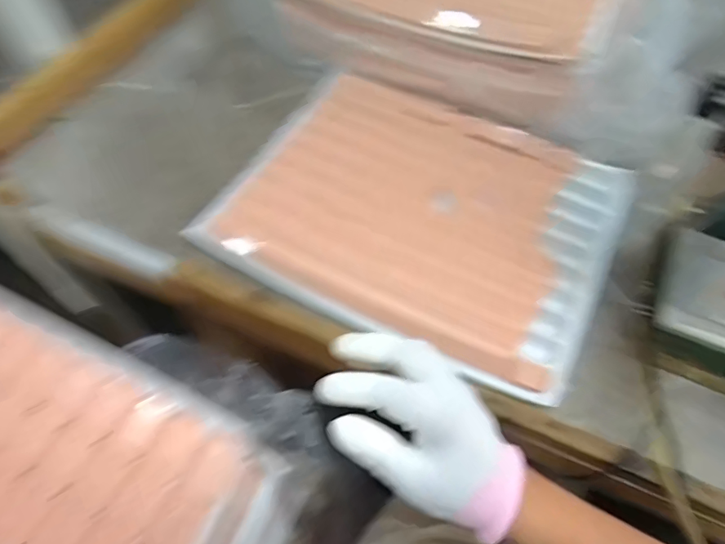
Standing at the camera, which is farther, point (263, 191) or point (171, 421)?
point (263, 191)

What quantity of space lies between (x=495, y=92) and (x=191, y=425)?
18.64 inches

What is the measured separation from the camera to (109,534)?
335 mm

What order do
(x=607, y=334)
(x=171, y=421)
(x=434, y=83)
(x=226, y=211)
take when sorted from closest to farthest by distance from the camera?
(x=171, y=421), (x=607, y=334), (x=226, y=211), (x=434, y=83)

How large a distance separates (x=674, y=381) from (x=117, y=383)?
0.489 m

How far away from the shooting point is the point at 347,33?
62.0 cm

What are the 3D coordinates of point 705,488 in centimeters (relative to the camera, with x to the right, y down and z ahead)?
(27.7, 17.5, 38.7)

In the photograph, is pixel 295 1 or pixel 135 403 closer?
pixel 135 403

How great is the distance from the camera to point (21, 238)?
2.037ft

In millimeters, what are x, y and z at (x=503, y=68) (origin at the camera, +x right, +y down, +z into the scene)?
(161, -231, 557)

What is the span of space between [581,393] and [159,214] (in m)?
0.484

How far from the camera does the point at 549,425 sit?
0.428m

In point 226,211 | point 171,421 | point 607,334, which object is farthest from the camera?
point 226,211

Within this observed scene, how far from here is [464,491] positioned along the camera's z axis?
289mm

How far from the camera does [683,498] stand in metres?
0.386

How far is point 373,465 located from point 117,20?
65.1 cm

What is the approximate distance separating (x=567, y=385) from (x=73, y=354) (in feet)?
1.355

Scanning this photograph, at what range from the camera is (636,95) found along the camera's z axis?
0.590 meters

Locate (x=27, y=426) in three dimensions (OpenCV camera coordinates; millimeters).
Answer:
(-235, 109, 377)

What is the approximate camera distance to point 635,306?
1.555 ft

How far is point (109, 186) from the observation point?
0.579 meters

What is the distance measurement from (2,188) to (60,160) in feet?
0.279

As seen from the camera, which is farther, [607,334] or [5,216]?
[5,216]
